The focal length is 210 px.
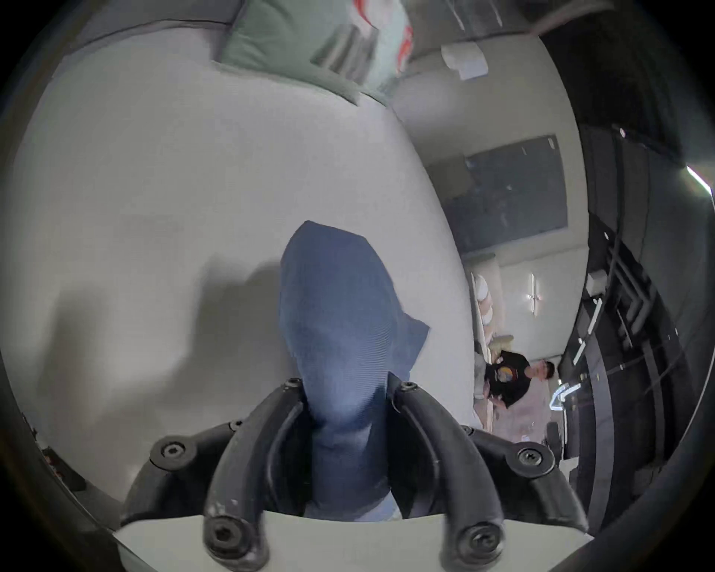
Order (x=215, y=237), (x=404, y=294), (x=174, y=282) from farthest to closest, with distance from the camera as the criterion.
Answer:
(x=404, y=294) → (x=215, y=237) → (x=174, y=282)

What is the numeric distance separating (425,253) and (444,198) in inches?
61.10

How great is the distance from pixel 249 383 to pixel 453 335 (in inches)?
26.82

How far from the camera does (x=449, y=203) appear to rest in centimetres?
265.1

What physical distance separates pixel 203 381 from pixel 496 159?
10.267 feet

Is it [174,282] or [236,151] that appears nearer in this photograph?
[174,282]

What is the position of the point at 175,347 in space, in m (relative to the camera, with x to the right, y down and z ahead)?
(-0.101, 0.034, 0.086)

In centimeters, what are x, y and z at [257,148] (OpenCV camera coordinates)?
(-9.5, -13.0, 15.8)

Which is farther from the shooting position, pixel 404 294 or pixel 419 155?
pixel 419 155

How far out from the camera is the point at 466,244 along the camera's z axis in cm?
299.5

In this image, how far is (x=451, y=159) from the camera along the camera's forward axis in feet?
5.186

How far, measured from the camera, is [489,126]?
173.6 centimetres

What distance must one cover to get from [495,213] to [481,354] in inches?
76.90

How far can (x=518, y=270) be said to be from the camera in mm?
2928

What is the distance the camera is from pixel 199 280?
0.106 meters

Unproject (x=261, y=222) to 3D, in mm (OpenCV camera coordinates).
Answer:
(-77, -51, 154)

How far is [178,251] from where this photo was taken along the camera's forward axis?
0.315 feet

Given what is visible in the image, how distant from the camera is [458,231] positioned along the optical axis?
2893mm

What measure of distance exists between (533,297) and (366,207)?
4.387 meters

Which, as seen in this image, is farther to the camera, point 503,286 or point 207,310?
point 503,286

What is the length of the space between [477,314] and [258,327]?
9.247 feet

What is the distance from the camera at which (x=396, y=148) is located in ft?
2.065

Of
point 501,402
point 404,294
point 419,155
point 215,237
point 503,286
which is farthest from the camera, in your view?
point 503,286
